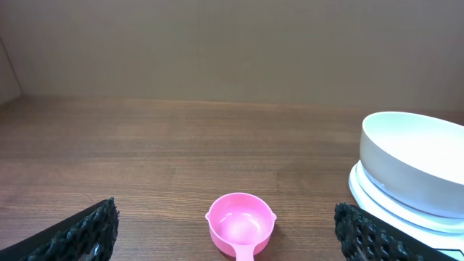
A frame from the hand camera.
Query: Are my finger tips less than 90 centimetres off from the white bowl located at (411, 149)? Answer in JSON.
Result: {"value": true}
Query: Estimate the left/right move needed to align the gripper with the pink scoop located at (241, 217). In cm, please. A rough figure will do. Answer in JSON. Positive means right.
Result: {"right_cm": 1}
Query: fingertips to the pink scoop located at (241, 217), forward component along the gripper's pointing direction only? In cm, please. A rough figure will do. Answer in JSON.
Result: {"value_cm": 14}
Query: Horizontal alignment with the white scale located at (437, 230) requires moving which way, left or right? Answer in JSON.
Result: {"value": "right"}
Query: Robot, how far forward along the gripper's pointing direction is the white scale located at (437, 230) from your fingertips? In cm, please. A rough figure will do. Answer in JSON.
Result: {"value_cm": 12}
